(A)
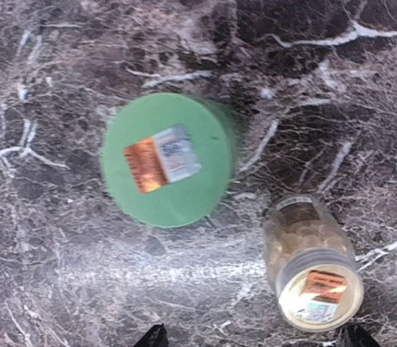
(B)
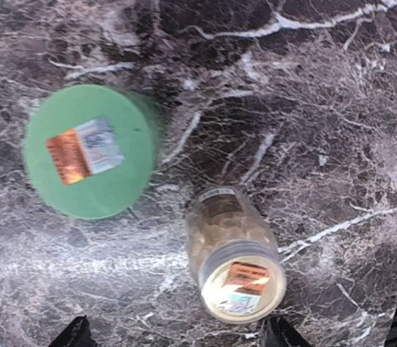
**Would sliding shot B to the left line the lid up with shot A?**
no

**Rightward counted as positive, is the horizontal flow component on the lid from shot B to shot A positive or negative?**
positive

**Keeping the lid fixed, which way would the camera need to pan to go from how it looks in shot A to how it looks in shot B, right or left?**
right

